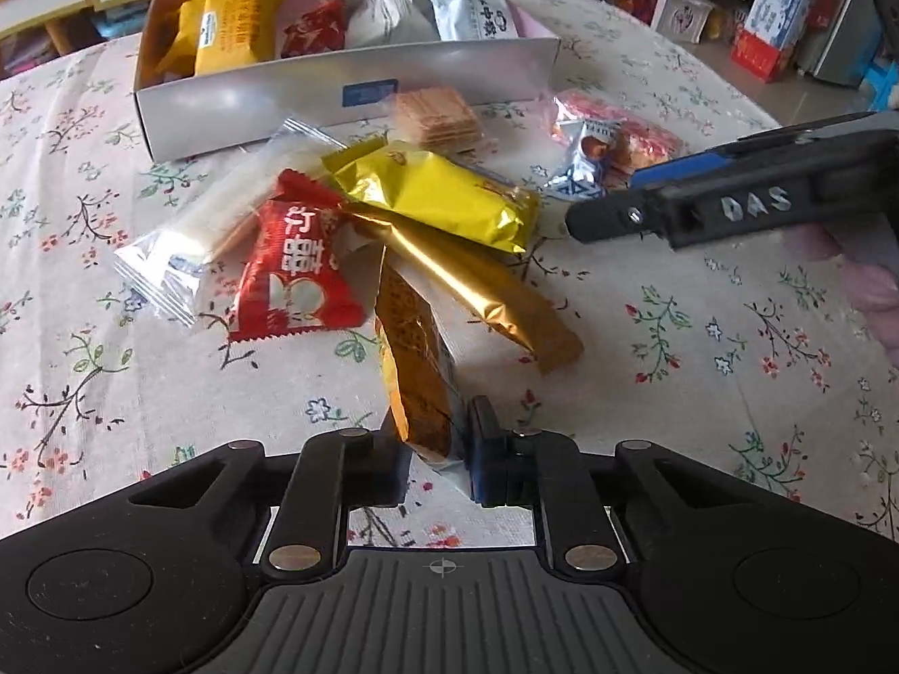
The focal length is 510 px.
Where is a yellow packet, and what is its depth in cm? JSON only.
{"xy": [397, 176], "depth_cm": 19.5}
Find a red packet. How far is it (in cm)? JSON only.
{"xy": [292, 289], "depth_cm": 17.2}
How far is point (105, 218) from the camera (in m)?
0.211
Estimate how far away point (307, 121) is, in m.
0.259
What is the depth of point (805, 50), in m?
1.382
